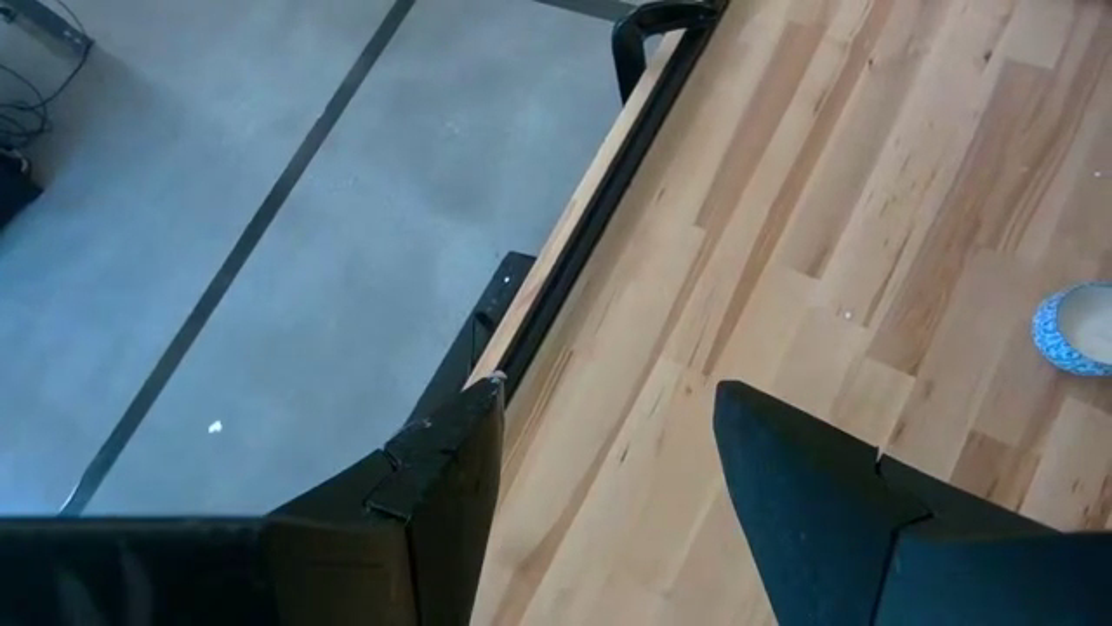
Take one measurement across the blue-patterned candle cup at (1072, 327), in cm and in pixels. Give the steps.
Actual size: about 5.8 cm
Edge pixels: (1072, 287), (1072, 372)
Size in pixels = 372 - 287 = 85 px
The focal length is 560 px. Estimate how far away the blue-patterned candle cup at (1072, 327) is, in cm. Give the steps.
Depth = focal length * actual size / size in pixels = 560 * 5.8 / 85 = 38.2 cm
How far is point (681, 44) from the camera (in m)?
0.536
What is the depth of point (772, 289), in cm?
46.5
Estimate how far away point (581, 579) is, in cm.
43.5
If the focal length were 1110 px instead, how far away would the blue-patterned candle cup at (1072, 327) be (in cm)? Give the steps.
Depth = focal length * actual size / size in pixels = 1110 * 5.8 / 85 = 75.7 cm
